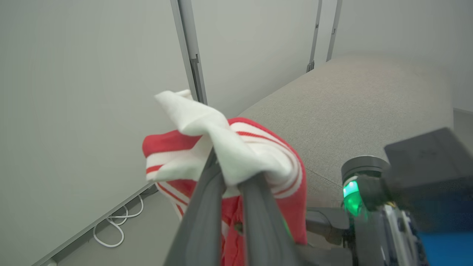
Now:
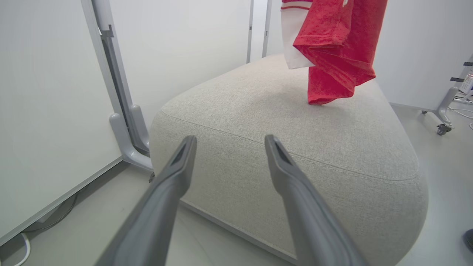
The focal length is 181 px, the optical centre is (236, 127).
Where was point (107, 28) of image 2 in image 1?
[194, 57]
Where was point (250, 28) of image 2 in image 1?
[317, 26]
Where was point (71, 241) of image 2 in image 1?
[166, 204]
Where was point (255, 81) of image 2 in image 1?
[309, 104]
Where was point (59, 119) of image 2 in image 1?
[163, 124]
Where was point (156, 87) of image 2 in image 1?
[226, 95]
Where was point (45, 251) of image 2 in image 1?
[150, 209]
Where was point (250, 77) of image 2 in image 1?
[305, 97]
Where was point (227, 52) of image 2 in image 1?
[290, 55]
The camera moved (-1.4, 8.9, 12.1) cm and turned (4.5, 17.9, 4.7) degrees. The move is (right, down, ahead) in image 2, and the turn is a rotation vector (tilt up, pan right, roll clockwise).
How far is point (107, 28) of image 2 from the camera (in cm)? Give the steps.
Match in image 1: (194, 57)
Lens distortion: too large to triangulate
Depth ≈ 50.3 cm
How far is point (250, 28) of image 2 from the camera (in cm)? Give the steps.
Match in image 1: (317, 26)
Lens distortion: small
Corrected for the turn = (317, 26) rotated by (-4.5, -17.9, -4.7) degrees = (247, 47)
Disparity in y = 47 - 28 = 19 px
Pixels from centre = 47 - 127 = -80 px
Depth = (focal length * move down - pixels from centre * move ahead) / disparity = (181 * 8.9 - (-80) * 12.1) / 19 = (1610.9 - (-968)) / 19 = 2578.9 / 19 = 135.7 cm
